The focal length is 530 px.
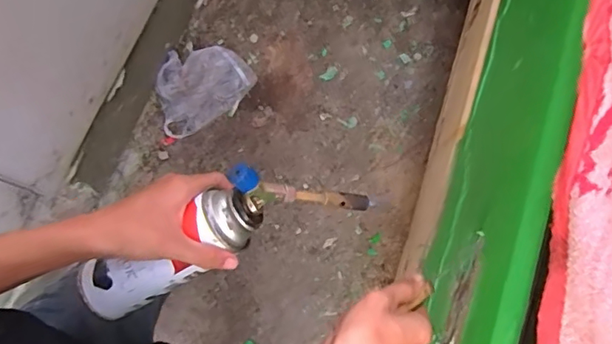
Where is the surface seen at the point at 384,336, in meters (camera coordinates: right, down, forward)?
(0.064, 0.135, 0.434)

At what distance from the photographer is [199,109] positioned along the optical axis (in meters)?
1.41

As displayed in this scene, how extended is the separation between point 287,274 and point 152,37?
652 millimetres

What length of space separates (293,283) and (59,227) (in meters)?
0.95

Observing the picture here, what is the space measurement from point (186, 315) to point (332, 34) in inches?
33.00

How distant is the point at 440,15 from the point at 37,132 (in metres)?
1.06

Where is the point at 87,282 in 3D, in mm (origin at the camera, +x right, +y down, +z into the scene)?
(-207, 105, 505)

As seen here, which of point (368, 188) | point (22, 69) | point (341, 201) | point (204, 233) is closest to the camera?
point (204, 233)

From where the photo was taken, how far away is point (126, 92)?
1.22 m

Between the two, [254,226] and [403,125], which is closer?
[254,226]

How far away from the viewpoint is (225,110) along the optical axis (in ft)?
4.67

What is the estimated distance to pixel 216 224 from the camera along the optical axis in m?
0.47

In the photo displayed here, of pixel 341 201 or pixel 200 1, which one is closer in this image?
pixel 341 201

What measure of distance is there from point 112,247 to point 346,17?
1.18 meters

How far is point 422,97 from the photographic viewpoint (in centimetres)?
143.3

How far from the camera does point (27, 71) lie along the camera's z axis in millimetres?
883

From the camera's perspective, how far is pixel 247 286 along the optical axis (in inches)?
52.08

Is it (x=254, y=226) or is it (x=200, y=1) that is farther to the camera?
(x=200, y=1)

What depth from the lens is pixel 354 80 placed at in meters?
1.44

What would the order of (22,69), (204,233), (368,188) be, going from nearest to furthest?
(204,233) → (22,69) → (368,188)

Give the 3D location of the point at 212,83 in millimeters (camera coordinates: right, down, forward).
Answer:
(-247, -236, 1409)

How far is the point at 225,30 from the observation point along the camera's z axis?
4.769ft

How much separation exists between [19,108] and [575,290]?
0.87 m
